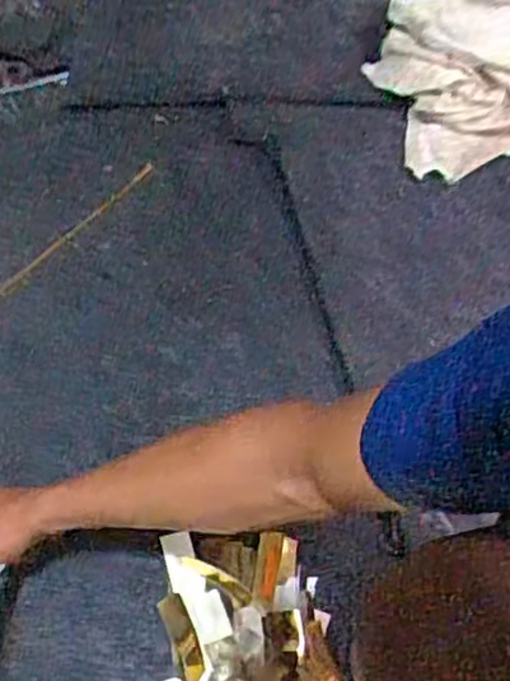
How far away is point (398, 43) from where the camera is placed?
3.174ft

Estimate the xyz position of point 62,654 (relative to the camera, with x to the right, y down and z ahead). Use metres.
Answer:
(-0.177, 0.289, 0.656)

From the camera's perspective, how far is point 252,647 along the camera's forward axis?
605 mm

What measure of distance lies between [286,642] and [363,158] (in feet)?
1.858

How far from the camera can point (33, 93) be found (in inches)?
40.43

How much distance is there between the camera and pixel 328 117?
93.1 cm

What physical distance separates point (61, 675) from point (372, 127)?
2.274ft

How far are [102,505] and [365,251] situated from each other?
1.713ft

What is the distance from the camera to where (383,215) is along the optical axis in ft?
3.104

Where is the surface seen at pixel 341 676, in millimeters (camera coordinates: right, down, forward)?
(74, 284, 620)

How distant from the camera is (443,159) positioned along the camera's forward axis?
3.123ft

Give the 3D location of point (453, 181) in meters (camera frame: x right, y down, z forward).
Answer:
(0.228, -0.179, 0.961)

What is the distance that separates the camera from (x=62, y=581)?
0.687 metres

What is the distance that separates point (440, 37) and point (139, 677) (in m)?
0.781

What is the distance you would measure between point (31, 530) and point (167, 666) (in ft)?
0.643

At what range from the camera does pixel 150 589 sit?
691 mm

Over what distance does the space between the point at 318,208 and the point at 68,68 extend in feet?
1.220

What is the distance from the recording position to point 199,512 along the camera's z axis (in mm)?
513
